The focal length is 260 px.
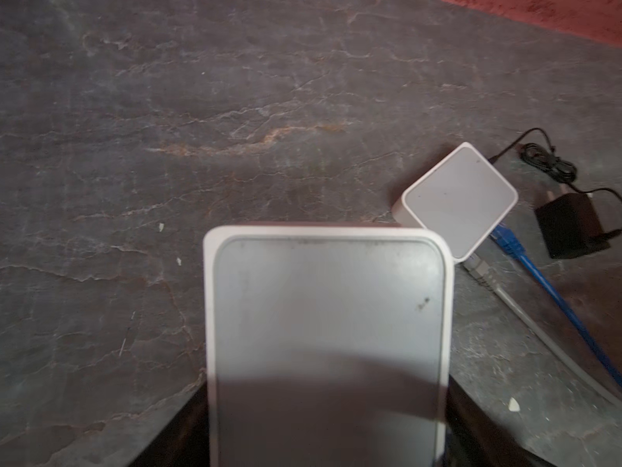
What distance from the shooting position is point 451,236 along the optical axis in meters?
0.205

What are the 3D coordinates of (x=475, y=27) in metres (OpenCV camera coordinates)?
(0.232, -0.270, 0.353)

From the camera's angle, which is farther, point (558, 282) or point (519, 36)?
point (519, 36)

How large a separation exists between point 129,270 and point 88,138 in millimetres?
112

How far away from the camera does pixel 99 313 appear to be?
0.177 metres

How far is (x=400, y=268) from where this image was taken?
0.236ft

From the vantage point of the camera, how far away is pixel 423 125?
0.274 m

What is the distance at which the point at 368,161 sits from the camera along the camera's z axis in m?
0.248

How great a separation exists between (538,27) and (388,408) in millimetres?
560

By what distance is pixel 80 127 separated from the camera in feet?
0.728

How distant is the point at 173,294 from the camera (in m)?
0.187

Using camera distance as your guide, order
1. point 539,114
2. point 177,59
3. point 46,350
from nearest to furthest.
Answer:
point 46,350 → point 177,59 → point 539,114

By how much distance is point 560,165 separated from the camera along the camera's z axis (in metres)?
0.264

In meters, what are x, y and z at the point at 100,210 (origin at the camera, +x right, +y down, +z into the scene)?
(-0.153, -0.016, 0.200)

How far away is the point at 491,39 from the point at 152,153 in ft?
1.456

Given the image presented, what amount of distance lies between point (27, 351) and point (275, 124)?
0.739 ft

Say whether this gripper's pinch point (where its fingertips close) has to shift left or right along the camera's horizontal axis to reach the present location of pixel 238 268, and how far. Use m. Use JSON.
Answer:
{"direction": "left", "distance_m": 0.025}

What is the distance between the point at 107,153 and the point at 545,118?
18.34 inches

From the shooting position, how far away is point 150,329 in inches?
6.98

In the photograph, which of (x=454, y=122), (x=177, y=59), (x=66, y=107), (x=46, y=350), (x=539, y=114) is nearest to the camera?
(x=46, y=350)

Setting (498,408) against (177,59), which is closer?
(498,408)

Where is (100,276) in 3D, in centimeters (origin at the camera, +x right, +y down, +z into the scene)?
(-14.1, 2.7, 18.5)

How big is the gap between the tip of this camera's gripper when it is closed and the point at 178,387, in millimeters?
120

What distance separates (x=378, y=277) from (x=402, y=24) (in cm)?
38.3

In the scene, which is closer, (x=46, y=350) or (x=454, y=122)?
(x=46, y=350)

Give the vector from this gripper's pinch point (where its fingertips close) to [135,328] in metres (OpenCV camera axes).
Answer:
(-0.117, 0.007, 0.082)

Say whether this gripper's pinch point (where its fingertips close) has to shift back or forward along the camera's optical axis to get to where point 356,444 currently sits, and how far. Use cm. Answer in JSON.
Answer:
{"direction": "back", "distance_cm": 1.8}
